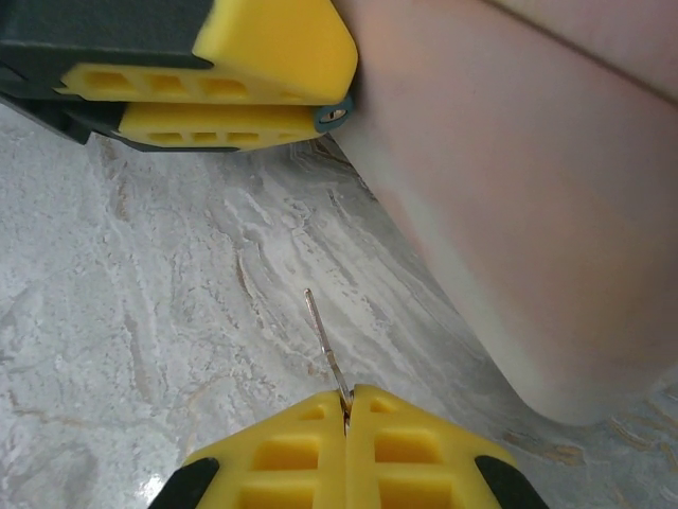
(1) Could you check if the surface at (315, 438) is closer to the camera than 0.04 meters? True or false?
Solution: False.
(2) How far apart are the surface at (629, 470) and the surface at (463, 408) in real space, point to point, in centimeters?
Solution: 5.1 centimeters.
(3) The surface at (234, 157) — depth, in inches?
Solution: 9.1 inches.
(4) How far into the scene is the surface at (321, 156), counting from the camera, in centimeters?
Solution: 21.9 centimeters.
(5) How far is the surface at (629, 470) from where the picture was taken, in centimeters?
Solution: 12.7 centimeters.
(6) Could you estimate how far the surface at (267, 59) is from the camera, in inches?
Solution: 3.3 inches.
